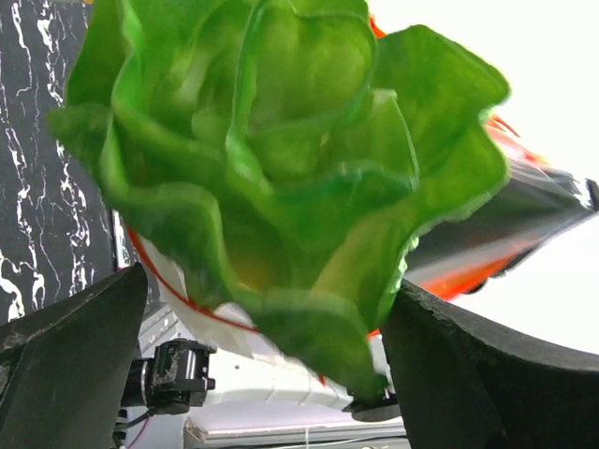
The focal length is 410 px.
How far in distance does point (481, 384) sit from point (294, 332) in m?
0.04

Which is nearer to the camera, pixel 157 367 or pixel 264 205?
pixel 264 205

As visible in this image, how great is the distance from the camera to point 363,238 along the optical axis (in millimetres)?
104

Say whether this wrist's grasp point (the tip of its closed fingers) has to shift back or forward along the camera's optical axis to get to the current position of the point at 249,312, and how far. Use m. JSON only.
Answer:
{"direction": "back", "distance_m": 0.050}

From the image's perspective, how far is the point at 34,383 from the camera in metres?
0.07

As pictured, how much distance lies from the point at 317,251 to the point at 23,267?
16.65 inches

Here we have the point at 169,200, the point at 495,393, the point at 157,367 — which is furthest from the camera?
the point at 157,367

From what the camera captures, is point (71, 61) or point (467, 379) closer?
point (467, 379)

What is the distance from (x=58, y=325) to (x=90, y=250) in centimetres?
50.8

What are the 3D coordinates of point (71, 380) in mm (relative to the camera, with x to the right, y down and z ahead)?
(-54, 37, 90)

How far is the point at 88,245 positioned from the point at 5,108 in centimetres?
20.1

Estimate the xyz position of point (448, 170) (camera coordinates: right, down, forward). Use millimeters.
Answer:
(38, -14, 109)

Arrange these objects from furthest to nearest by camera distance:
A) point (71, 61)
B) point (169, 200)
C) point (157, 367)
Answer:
point (71, 61)
point (157, 367)
point (169, 200)

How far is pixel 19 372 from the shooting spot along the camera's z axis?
0.07m

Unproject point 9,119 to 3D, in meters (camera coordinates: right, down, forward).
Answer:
(-0.315, -0.115, 0.411)

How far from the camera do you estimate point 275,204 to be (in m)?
0.10

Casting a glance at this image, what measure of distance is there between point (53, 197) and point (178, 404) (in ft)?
0.97

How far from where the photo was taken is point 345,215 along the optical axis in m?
0.10

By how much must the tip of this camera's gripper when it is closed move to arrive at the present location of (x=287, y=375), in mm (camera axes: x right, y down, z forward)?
(0, 176, 376)

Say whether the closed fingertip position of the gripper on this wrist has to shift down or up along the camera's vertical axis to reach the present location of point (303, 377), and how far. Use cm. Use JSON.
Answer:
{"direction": "down", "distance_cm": 18.0}

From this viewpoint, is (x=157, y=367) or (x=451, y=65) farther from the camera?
(x=157, y=367)

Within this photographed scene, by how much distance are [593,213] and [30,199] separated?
0.49m

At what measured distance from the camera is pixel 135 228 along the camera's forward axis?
104 millimetres

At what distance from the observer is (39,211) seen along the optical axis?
44.0cm

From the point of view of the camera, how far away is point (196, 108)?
4.20 inches

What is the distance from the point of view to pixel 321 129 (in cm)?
10.4

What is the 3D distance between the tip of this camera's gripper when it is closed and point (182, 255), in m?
0.05
